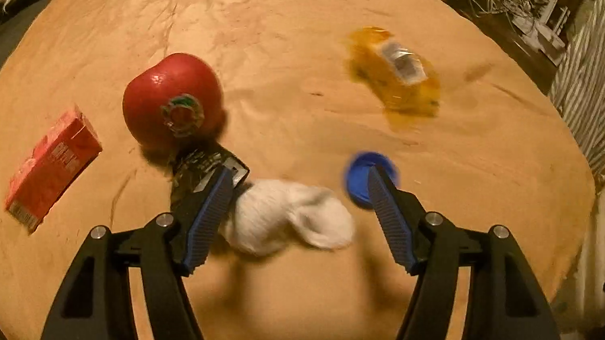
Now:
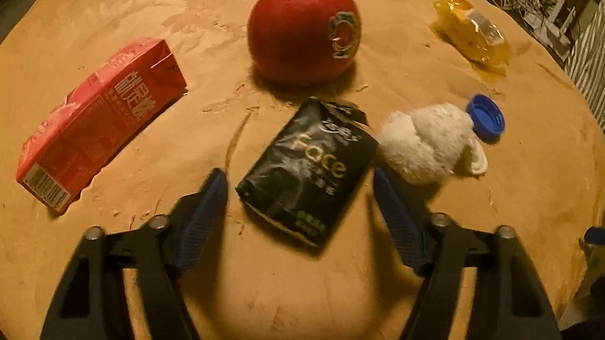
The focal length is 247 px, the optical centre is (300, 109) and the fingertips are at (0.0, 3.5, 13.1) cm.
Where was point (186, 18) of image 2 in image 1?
[120, 73]
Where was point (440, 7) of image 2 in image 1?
[352, 42]
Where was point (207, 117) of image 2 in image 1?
[107, 175]
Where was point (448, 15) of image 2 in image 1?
[357, 51]
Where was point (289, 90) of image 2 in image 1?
[158, 155]
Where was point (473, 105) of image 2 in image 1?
[355, 166]
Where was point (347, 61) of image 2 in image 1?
[202, 130]
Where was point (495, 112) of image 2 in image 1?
[389, 171]
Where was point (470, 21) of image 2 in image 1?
[382, 58]
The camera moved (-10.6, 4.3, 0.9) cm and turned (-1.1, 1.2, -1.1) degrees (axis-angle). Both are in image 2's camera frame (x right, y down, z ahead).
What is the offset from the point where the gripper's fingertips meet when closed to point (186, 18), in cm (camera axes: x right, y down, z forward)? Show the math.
Match in image 1: (120, 73)
Lens distortion: too large to triangulate
Depth ≈ 21.9 cm
Right of the camera ≈ -11.5 cm
Down from the camera ≈ -9.2 cm
Offset = (right, down, depth) − fingertips = (-11.5, -9.2, 21.9) − (0.0, 3.5, 13.1) = (-11.5, -12.7, 8.8) cm
Between the fingers? no
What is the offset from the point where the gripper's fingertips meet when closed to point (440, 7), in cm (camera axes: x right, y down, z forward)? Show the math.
Match in image 1: (352, 42)
Lens distortion: too large to triangulate
Depth ≈ 22.0 cm
Right of the camera ≈ 15.3 cm
Down from the camera ≈ -11.0 cm
Offset = (right, down, depth) − fingertips = (15.3, -11.0, 22.0) − (0.0, 3.5, 13.1) = (15.3, -14.5, 8.9) cm
Between the fingers? no
